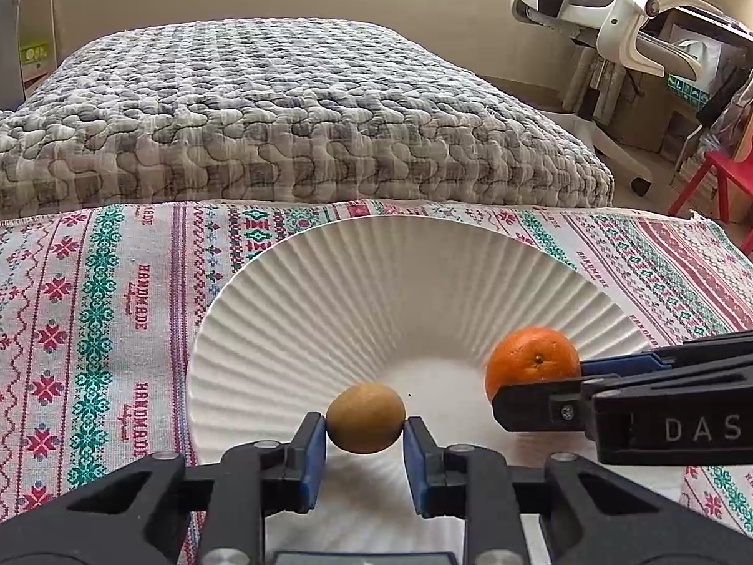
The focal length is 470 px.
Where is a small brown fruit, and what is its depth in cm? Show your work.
Position in the image: (365, 417)
Edges: (365, 383), (365, 454)
Span in the image = 454 − 383 = 71 px
True span ≈ 2.4 cm
Distance = focal length × true span ÷ span in the image = 470 × 2.4 ÷ 71 = 15.9 cm
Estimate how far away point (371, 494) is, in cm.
16.4
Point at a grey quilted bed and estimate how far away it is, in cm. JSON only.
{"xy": [278, 110], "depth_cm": 31.4}
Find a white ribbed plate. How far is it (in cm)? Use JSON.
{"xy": [415, 279], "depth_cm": 24.3}
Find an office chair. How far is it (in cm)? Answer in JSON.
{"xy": [615, 10], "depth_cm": 83.2}
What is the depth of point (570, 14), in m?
0.942
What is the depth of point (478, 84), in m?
0.429
